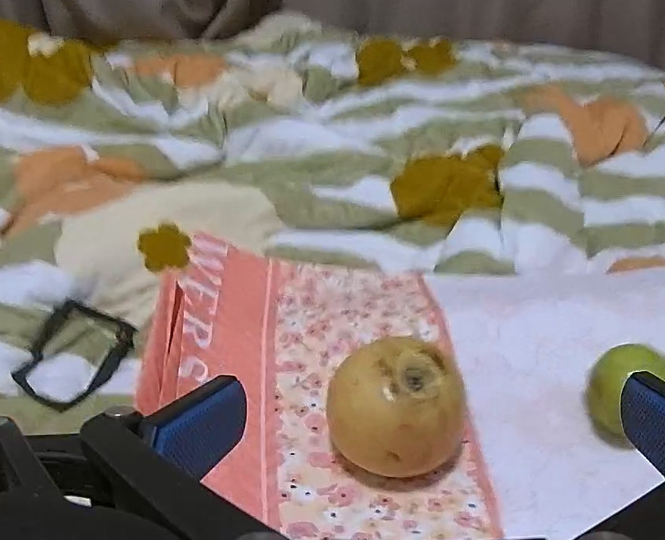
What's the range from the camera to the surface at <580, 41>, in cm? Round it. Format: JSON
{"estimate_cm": 139}

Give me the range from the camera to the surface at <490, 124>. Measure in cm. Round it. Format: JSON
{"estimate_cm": 92}

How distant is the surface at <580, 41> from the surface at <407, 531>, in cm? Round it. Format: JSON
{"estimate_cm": 149}

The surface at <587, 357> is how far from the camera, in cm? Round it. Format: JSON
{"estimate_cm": 34}

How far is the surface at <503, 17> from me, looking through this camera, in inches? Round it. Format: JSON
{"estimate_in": 53}

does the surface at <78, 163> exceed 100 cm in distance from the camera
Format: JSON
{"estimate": false}

